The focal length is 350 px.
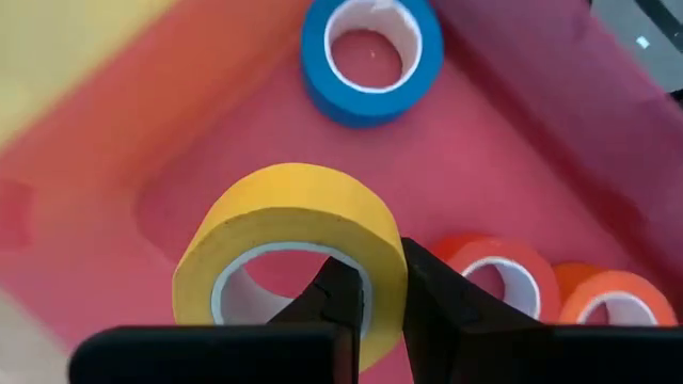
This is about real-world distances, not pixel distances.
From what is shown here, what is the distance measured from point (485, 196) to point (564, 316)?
6.4 centimetres

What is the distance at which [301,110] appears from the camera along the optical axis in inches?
6.77

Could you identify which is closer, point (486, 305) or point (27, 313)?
point (486, 305)

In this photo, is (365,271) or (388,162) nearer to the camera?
(365,271)

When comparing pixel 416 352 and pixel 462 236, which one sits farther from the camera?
pixel 462 236

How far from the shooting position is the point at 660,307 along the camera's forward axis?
15.9cm

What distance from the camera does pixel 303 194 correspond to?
0.08 metres

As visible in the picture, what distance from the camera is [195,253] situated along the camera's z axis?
0.260 ft

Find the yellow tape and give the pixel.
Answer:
(288, 245)

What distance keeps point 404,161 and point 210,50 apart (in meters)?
0.11

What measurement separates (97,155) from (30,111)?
3.7cm

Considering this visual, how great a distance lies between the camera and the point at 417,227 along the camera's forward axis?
174 mm

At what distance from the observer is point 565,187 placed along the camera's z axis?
179 mm

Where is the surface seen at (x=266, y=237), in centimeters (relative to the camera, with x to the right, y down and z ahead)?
(-1.7, 1.0, 7.8)

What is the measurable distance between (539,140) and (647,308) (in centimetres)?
9.2

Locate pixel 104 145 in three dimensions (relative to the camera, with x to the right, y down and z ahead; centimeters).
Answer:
(-11.3, -2.3, 16.2)

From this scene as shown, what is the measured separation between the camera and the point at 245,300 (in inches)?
4.13

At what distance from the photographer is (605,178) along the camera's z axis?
6.26 inches
